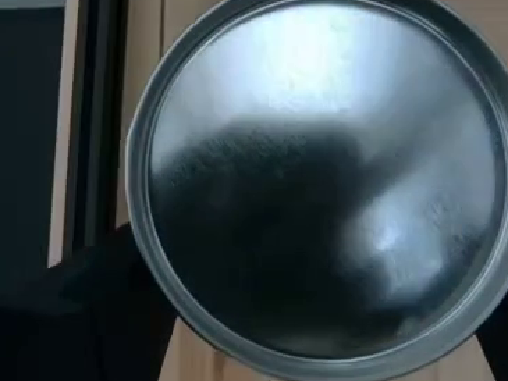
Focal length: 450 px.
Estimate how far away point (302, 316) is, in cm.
7.3
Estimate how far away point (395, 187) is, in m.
0.076
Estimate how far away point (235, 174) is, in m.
0.077
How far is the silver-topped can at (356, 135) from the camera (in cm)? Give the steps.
True span ~ 6.9 cm
Opposite edges: (234, 356), (432, 0)
Span in pixels = sqrt((432 - 234)**2 + (356 - 0)**2) = 407 px
Distance = focal length * true span / span in pixels = 450 * 6.9 / 407 = 7.6 cm
